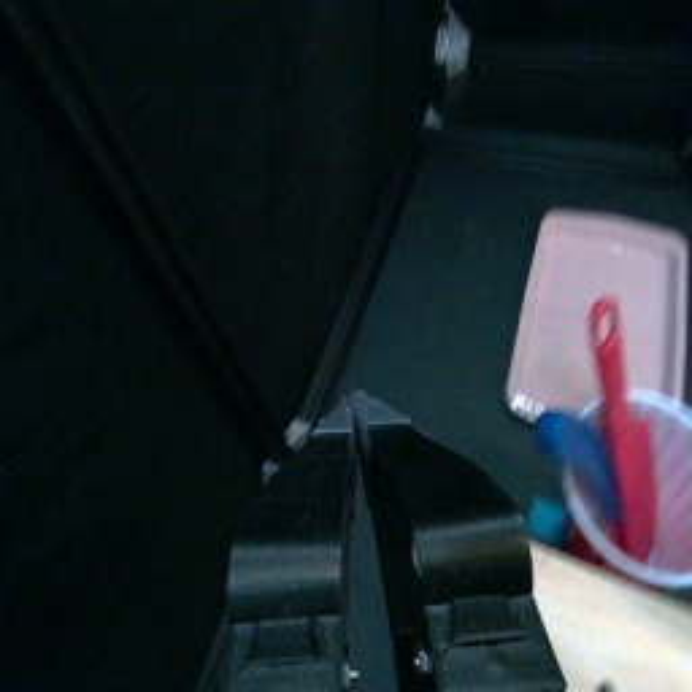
(1) Now determine: the point at (223, 341) or the point at (328, 231), which is farther from the camera?
Solution: the point at (328, 231)
(2) Now determine: the point at (195, 258) or the point at (401, 398), which is farther from the camera?
Solution: the point at (401, 398)
(3) Now determine: the point at (458, 268) or the point at (490, 514), which is farther from the camera?
Solution: the point at (458, 268)
(4) What is the distance between the camera and the point at (150, 587)? A rough figure will do.
Solution: 0.30 metres
(5) Length of the straight line joining the point at (490, 514) and the point at (401, 398)? A rough figure will do.
Solution: 0.37 metres
